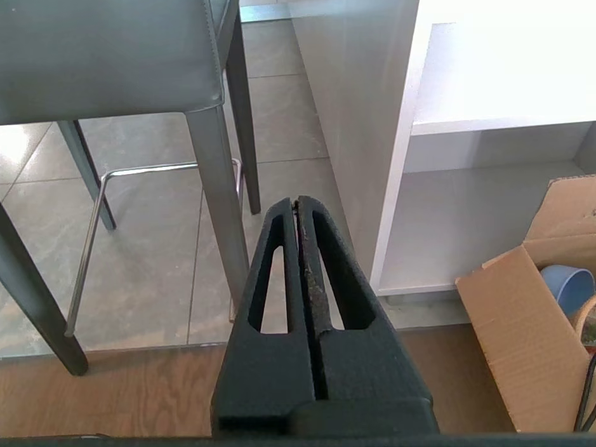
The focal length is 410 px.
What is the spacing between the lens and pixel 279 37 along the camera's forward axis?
1938 mm

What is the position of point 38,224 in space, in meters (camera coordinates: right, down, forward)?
(-0.720, 0.003, 1.066)

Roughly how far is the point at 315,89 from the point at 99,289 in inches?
33.63

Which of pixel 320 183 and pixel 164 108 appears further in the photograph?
pixel 320 183

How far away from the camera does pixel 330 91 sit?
993 mm

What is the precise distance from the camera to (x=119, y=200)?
1132 mm

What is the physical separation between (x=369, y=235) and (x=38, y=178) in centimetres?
108.4

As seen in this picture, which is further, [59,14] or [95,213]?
[95,213]

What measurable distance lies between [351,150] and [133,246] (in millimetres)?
593

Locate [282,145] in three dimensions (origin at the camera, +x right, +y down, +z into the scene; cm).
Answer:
(-5.1, -24.8, 130.3)

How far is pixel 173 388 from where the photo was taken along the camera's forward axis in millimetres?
746

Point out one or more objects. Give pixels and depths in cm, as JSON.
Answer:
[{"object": "white open shelf", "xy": [489, 120], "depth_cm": 51.4}, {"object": "cardboard box", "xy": [521, 324], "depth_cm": 61.5}]

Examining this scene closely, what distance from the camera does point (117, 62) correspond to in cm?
38.2

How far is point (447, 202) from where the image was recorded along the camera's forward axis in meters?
0.895

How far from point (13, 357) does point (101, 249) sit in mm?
311

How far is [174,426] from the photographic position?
70.2 cm

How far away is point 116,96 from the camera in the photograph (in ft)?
1.336

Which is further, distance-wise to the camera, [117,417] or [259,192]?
[259,192]
